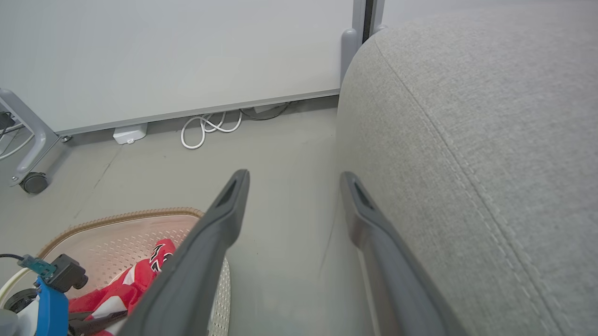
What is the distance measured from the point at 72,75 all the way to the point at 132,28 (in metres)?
0.236

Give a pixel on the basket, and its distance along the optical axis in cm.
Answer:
(119, 233), 37.8 cm

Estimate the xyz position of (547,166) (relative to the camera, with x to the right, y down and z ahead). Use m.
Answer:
(0.135, -0.001, 0.120)

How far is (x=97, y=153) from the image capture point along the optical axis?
2.373 ft

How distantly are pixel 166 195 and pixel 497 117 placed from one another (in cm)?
65.1

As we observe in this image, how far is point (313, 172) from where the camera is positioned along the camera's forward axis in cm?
58.8

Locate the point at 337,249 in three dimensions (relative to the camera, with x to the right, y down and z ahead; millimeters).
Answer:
(74, 160, 456)

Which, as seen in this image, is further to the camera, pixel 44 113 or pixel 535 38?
pixel 44 113

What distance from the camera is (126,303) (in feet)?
1.037

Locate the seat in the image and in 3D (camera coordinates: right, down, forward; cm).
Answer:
(468,138), at (11.2, -1.9, 15.1)

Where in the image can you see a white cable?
[209, 127]

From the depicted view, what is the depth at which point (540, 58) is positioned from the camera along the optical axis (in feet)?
0.560

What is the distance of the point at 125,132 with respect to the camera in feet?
2.395

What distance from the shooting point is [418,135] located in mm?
179

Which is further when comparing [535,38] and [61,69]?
[61,69]

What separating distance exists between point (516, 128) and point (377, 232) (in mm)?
138

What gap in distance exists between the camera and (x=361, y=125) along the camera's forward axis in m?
0.265

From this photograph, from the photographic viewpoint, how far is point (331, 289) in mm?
409

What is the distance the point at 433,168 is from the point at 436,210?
0.029 metres

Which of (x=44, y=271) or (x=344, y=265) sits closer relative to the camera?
(x=44, y=271)
